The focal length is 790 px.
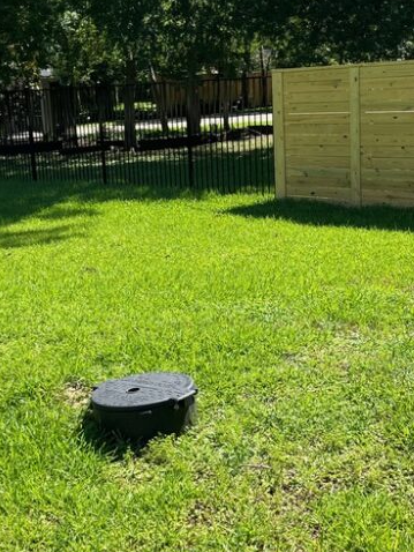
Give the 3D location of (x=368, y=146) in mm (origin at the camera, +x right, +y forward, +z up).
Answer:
(2012, 9768, 1621)

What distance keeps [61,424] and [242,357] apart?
121cm

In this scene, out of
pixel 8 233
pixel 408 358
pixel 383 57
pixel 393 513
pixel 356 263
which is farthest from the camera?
pixel 383 57

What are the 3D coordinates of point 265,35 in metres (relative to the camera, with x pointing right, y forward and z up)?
(1.22, 16.11, 4.97)

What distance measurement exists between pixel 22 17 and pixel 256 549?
55.7 feet

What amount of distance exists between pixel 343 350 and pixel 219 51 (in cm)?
1413

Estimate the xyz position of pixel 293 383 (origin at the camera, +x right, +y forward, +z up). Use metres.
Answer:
(0.46, 4.19, -0.57)

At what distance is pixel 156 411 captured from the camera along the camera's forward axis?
11.7ft

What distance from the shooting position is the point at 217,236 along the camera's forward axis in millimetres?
8422

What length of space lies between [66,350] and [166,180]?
8.89 metres

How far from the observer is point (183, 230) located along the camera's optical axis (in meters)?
8.87

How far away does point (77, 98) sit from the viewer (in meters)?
15.3

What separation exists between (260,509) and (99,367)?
1718 millimetres

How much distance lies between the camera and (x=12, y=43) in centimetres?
1856

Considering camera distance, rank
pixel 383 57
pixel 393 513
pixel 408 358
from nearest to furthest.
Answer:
pixel 393 513 < pixel 408 358 < pixel 383 57

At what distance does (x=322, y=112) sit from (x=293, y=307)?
524cm

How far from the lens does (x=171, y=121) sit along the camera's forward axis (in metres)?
21.9

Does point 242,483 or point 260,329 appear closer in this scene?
point 242,483

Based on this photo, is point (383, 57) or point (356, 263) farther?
point (383, 57)

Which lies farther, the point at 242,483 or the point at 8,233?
the point at 8,233

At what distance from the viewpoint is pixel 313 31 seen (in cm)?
1522

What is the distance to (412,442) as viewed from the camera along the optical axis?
351 cm

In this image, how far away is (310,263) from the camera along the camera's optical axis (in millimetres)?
6795
